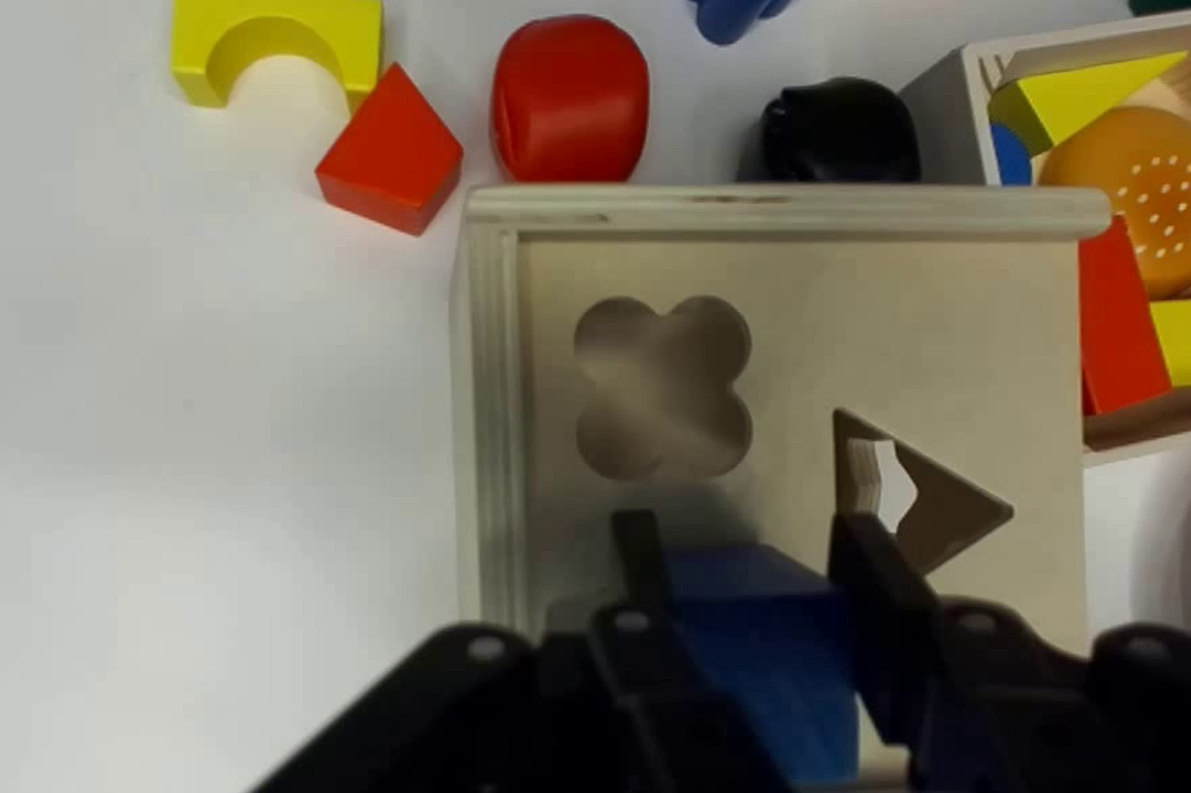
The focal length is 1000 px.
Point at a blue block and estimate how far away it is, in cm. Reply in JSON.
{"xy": [761, 611], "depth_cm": 14.8}
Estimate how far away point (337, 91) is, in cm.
32.6
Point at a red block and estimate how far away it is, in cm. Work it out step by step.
Pixel: (393, 163)
Opposite edges: (349, 123), (448, 194)
Apparent size = √((448 − 349)² + (194 − 123)²) = 122 px
Real size ≈ 3.5 cm
Depth = focal length × real size / apparent size = 1000 × 3.5 / 122 = 28.7 cm
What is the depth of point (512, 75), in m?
0.296
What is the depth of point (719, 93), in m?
0.348
